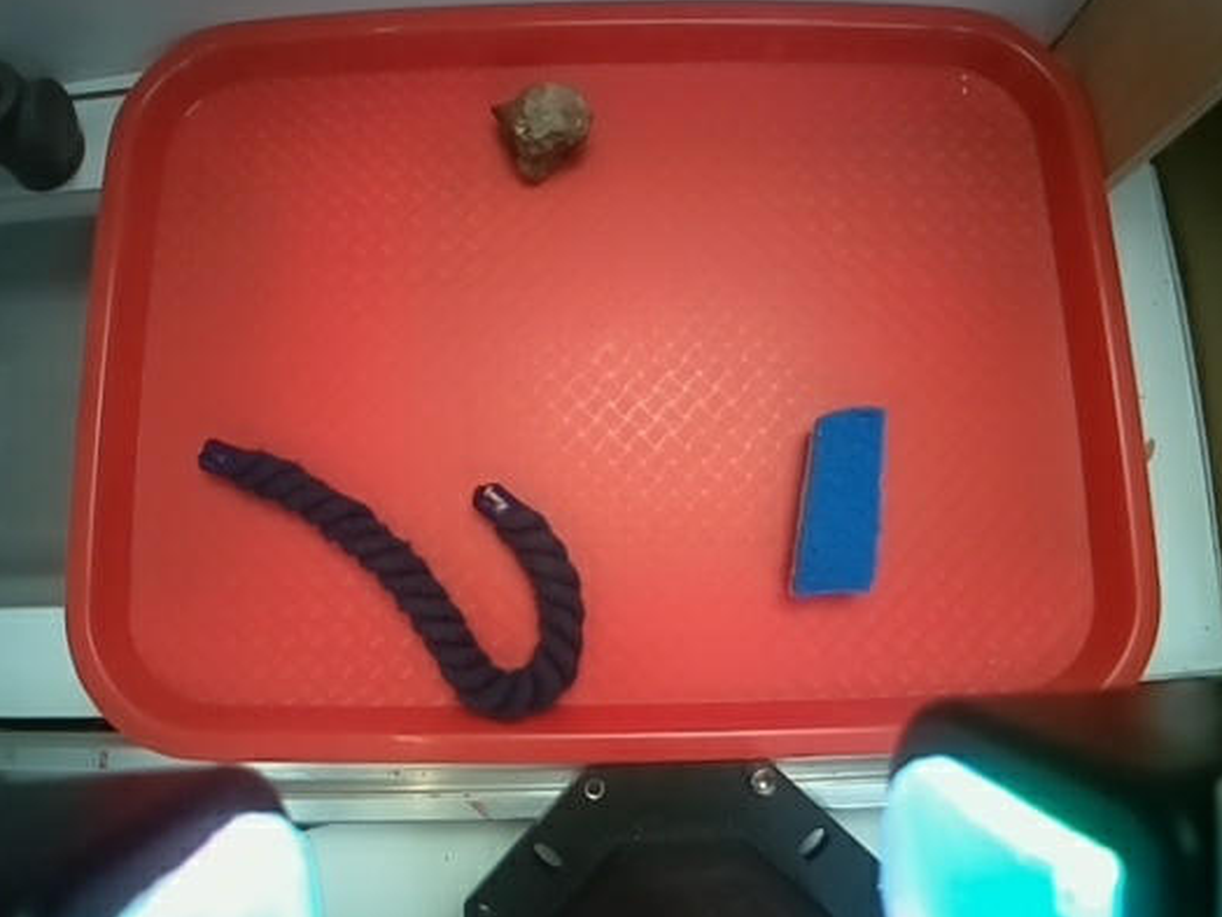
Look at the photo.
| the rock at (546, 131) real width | 4 cm |
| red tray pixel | (598, 633) |
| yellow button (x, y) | not found |
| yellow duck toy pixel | not in this picture |
